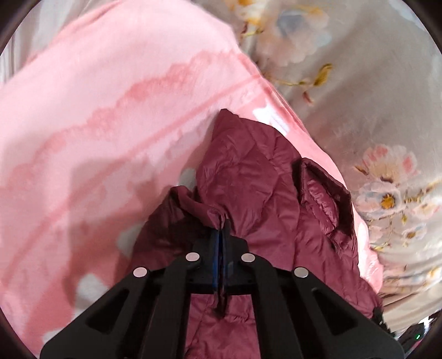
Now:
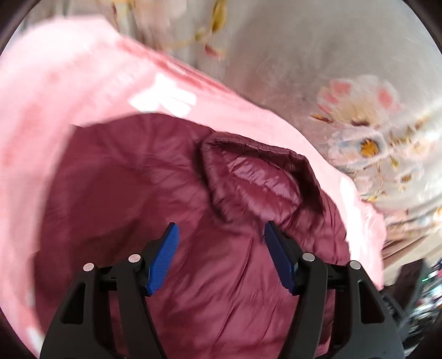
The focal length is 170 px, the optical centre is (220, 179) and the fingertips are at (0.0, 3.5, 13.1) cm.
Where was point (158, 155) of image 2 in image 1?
[276, 158]
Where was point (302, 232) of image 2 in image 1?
[337, 244]
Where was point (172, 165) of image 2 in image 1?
[282, 169]
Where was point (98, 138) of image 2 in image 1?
[244, 126]
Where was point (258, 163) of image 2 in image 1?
[320, 188]
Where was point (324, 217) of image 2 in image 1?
[351, 240]
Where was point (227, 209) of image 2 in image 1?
[308, 209]
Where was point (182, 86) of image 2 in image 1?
[278, 115]
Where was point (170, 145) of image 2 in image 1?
[284, 155]
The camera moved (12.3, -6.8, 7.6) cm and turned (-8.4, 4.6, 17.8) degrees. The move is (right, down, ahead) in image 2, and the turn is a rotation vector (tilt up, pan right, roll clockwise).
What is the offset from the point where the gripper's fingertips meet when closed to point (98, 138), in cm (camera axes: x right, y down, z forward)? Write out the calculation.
Match in image 1: (244, 126)
Lens distortion: too large to triangulate
Estimated depth ≈ 15.7 cm
Right of the camera ≈ -14.3 cm
Down from the camera ≈ -4.8 cm
Offset = (right, down, depth) - fingertips = (-14.3, -4.8, 15.7) - (0.0, 3.5, 13.1) = (-14.3, -8.3, 2.6) cm
Would closing now pinch that exact spot? no
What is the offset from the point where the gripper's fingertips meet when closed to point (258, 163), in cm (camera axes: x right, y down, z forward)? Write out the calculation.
Match in image 1: (320, 188)
Lens distortion: too large to triangulate
Estimated depth ≈ 26.4 cm
Right of the camera = (x - centre x) × depth / focal length = (258 - 220) × 26.4 / 170 = 5.9 cm
Down from the camera = (y - centre y) × depth / focal length = (163 - 179) × 26.4 / 170 = -2.5 cm
Offset = (right, down, depth) - fingertips = (5.9, -2.5, 26.4) - (0.0, 3.5, 13.1) = (5.9, -6.0, 13.3) cm
Would closing now pinch that exact spot? no
